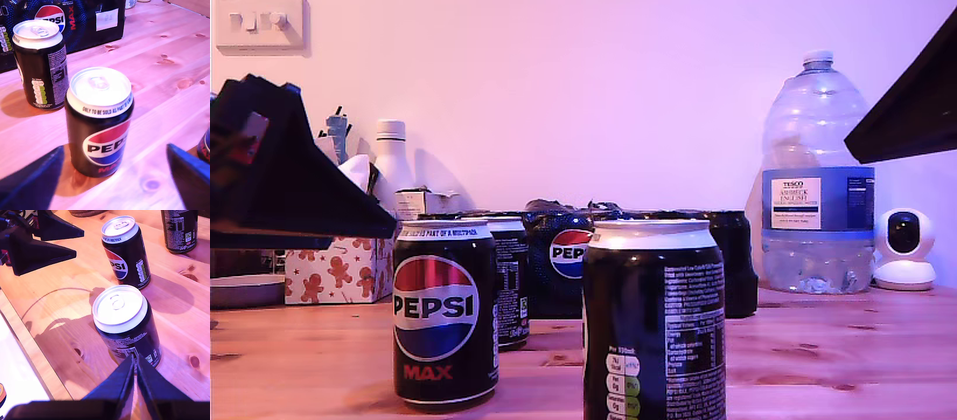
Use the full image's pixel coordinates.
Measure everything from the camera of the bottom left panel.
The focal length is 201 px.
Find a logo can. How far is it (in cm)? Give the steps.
Pixel: (125, 252)
Edge pixels: (108, 258), (144, 249)
Span in the image = sqrt((144 - 108)^2 + (258 - 249)^2) = 37 px
Real span ≈ 6.2 cm
Distance = focal length * real span / span in the image = 201 * 6.2 / 37 = 33.7 cm
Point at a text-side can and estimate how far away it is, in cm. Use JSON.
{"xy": [125, 323], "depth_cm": 19.4}
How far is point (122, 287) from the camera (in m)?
0.223
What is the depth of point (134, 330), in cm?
19.7
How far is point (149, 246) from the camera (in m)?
0.456
